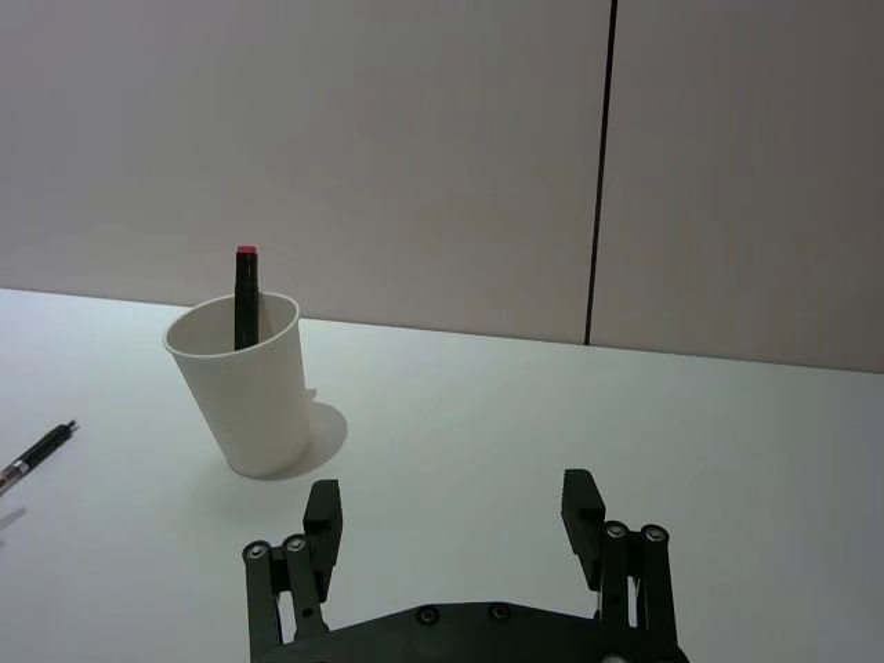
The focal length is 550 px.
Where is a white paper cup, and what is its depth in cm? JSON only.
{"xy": [250, 394], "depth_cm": 35.1}
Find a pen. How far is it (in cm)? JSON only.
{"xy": [60, 434], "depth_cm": 44.1}
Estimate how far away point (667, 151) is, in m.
0.424
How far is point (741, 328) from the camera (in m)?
0.479
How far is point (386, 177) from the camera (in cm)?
49.9
